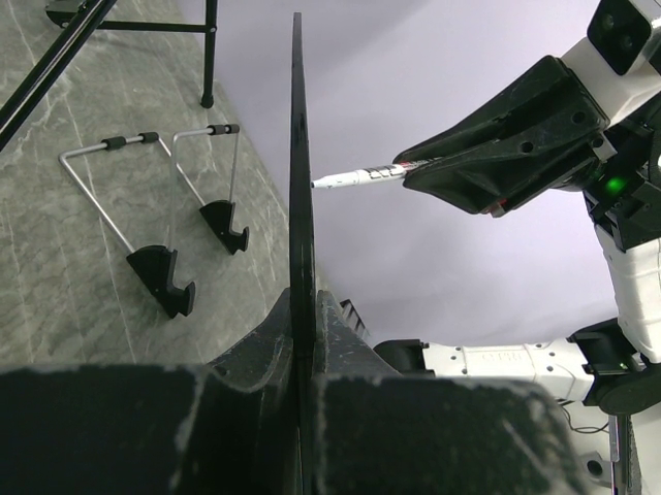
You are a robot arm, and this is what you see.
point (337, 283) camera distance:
82.8 cm
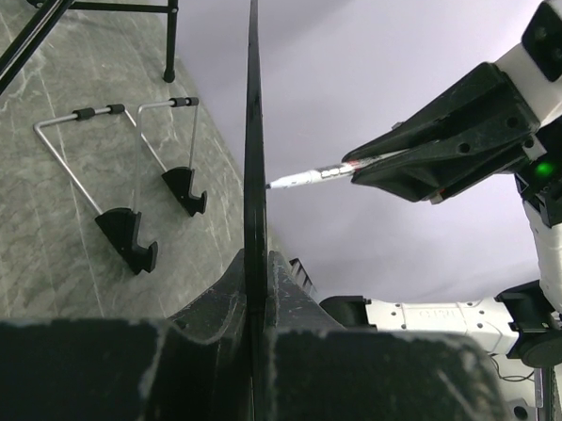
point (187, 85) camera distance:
70.5 cm
